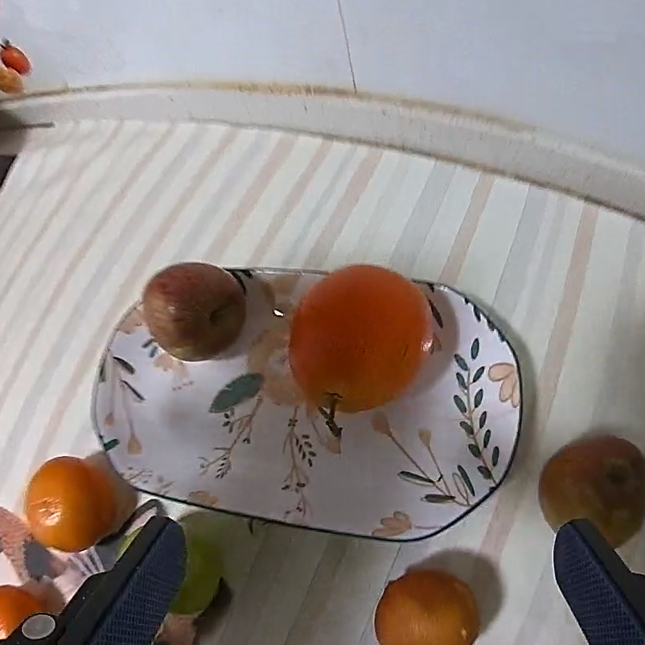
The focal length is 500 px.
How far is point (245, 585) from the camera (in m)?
0.279
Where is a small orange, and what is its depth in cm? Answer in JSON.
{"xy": [427, 611], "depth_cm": 22.0}
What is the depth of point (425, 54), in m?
0.291
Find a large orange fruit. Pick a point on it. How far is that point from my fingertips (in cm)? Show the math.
Where the fingertips would meet: pixel (371, 524), depth ≈ 12.9 cm
Large orange fruit: pixel (360, 328), depth ≈ 24.3 cm
Ahead = object depth - fingertip depth = 24.3 - 12.9 = 11.4 cm
Right of the fingertips ≈ -0.4 cm
Down from the fingertips ≈ -6.5 cm
Total distance = sqrt(ahead^2 + right^2 + down^2) = sqrt(11.4^2 + (-0.4)^2 + (-6.5)^2) = 13.1 cm
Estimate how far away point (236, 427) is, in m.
0.306
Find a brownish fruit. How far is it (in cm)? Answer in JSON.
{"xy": [195, 306], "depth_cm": 27.2}
